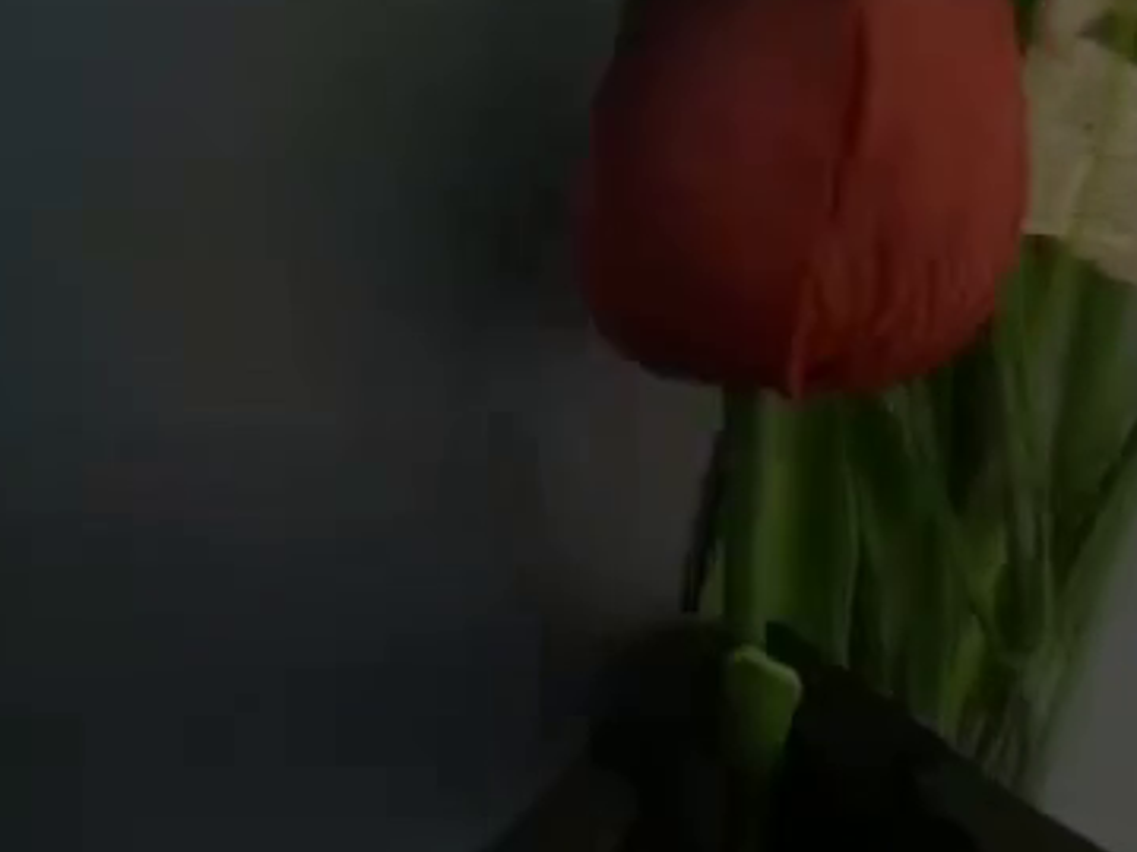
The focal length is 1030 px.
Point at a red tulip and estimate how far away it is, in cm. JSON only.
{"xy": [806, 137], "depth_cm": 7.4}
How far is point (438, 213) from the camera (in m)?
0.094
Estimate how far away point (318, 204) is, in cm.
8.7
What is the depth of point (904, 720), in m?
0.078
